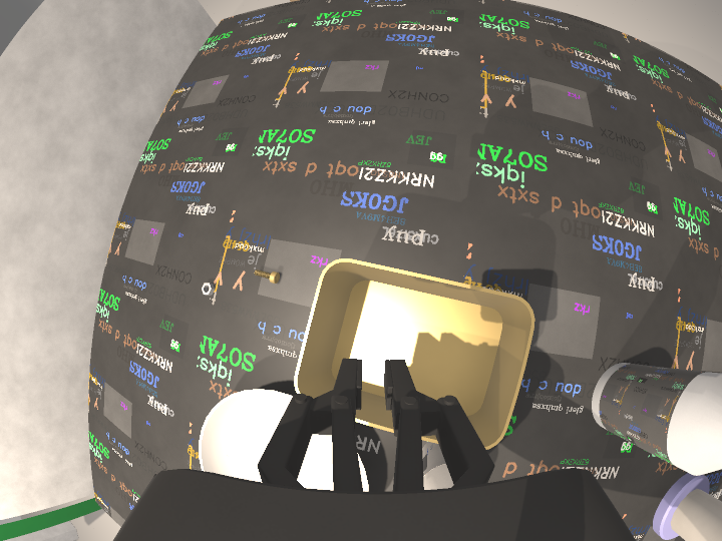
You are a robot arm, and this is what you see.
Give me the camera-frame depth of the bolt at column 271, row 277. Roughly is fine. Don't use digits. twenty-nine centimetres
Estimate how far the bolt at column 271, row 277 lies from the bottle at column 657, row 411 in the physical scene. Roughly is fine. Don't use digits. thirty-four centimetres
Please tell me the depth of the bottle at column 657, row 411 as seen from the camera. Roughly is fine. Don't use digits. twelve centimetres
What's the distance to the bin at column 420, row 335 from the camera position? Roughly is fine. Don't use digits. twenty-six centimetres
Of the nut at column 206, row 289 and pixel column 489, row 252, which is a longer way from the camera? the nut at column 206, row 289
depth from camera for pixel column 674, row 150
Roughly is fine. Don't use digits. twenty-three centimetres
